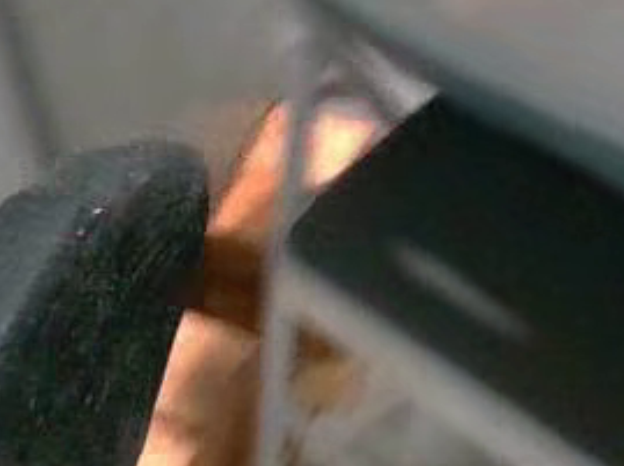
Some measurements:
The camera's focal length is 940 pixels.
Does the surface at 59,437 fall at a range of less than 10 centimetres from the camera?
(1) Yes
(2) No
(1)
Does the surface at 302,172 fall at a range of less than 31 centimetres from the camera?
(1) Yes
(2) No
(2)
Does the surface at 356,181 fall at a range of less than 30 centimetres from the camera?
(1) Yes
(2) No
(2)
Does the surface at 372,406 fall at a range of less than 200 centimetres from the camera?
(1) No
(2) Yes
(2)
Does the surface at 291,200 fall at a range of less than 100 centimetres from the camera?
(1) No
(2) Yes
(2)
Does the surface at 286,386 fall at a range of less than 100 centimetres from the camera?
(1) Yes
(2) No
(1)
